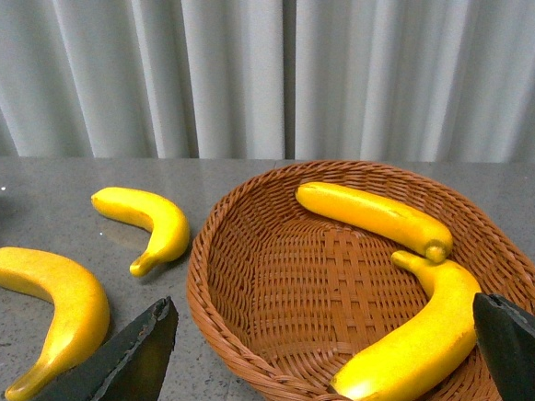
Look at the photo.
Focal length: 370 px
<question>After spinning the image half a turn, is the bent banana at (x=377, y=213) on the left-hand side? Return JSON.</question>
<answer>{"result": "yes"}</answer>
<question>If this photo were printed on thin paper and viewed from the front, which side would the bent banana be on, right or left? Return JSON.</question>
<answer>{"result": "right"}</answer>
